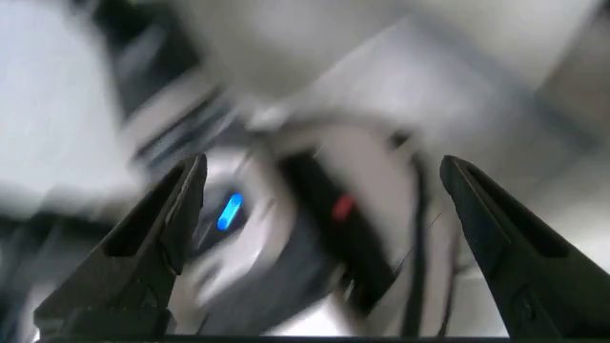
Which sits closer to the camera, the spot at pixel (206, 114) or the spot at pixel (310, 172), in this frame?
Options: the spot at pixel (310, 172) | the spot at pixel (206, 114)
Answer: the spot at pixel (206, 114)
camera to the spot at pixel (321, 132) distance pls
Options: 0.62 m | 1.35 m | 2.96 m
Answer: 0.62 m
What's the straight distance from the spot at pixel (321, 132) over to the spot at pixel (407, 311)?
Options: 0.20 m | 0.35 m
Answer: 0.35 m
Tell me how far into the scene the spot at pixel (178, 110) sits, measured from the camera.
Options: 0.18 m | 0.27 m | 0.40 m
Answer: 0.40 m
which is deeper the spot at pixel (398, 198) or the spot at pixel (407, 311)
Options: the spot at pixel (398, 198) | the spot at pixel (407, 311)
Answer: the spot at pixel (398, 198)
